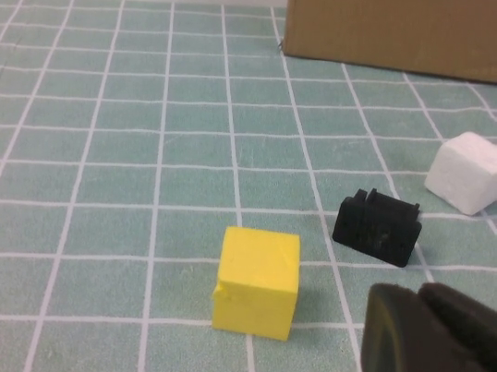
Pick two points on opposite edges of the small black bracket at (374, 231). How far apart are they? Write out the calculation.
Real span ≈ 3.3 cm
Edges: (367, 254), (388, 196)
Span in the image = sqrt((388 - 367)^2 + (254 - 196)^2) = 62 px
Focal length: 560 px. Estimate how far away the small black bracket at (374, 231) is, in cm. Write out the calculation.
Distance from the camera = focal length * real span / span in the image = 560 * 3.3 / 62 = 29.8 cm
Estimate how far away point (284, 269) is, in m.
0.245
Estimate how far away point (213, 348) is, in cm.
25.3
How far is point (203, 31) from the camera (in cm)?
51.2
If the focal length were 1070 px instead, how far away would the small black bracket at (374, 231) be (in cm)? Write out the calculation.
Distance from the camera = focal length * real span / span in the image = 1070 * 3.3 / 62 = 57.0 cm
